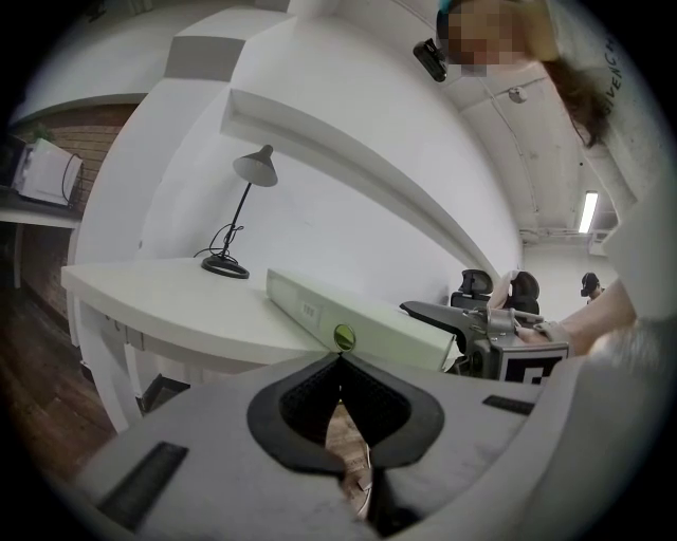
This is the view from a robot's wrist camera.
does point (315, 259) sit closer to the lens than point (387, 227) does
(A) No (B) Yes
B
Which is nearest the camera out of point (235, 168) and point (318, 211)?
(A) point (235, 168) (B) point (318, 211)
A
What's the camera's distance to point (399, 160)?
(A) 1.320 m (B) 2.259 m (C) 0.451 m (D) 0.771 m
D
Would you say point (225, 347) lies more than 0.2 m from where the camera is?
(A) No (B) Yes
A
